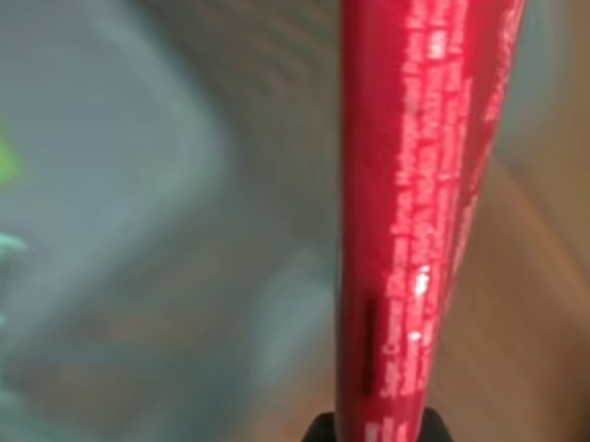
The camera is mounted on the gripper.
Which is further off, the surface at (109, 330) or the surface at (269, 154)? The surface at (269, 154) is farther.
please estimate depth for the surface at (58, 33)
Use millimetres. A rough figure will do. Around 423 millimeters.
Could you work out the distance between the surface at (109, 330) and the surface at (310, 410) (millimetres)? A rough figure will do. Looks like 153 millimeters.
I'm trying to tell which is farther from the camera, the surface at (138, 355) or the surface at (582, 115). The surface at (582, 115), by depth.
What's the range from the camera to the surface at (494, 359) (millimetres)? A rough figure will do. Somewhere near 582 millimeters.
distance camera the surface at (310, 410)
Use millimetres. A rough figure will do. 488 millimeters.
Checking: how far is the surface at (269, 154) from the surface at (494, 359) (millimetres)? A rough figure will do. My estimate is 272 millimeters.
